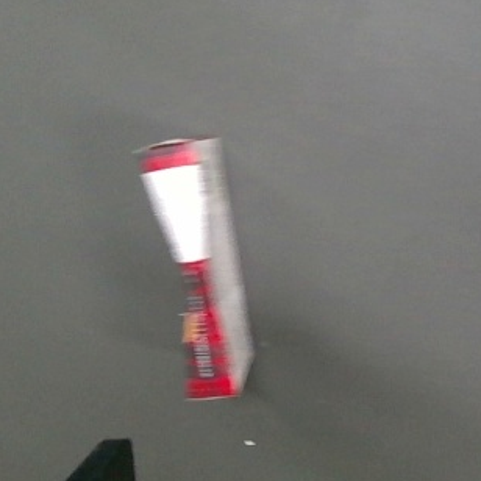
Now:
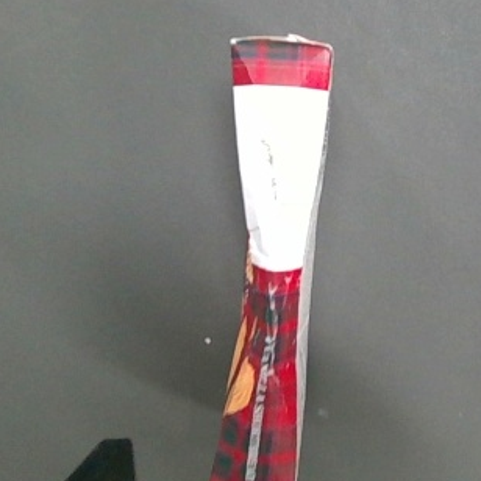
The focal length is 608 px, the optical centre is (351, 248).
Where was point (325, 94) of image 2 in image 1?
[197, 167]
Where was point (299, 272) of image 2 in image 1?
[204, 260]
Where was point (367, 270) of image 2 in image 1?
[268, 250]
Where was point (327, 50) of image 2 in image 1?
[194, 143]
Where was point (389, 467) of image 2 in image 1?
[314, 369]
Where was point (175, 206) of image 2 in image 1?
[145, 237]
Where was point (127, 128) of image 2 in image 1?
[105, 198]
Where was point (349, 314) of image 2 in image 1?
[264, 279]
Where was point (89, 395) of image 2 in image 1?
[122, 363]
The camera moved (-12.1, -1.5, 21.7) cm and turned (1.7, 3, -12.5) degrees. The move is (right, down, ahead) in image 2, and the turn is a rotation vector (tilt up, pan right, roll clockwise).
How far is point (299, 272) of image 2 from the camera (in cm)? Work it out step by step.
Match in image 1: (204, 260)
Lens distortion: small
Without the rotation = (204, 260) rotated by (-1.7, -3, 12.5) degrees = (169, 242)
Disparity in x = 169 - 299 = -130 px
Pixels from centre = 169 - 351 = -182 px
Depth = (focal length × move right - pixels from centre × move ahead) / disparity = (608 × (-12.1) - (-182) × 21.7) / (-130) = (-7356.8 - (-3949.4)) / (-130) = -3407.4 / (-130) = 26.2 cm
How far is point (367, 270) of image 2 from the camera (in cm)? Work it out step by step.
Match in image 1: (268, 250)
Lens distortion: small
Without the rotation = (268, 250) rotated by (-1.7, -3, 12.5) degrees = (235, 246)
Disparity in x = 235 - 367 = -132 px
Pixels from centre = 235 - 351 = -116 px
Depth = (focal length × move right - pixels from centre × move ahead) / disparity = (608 × (-12.1) - (-116) × 21.7) / (-132) = (-7356.8 - (-2517.2)) / (-132) = -4839.6 / (-132) = 36.7 cm
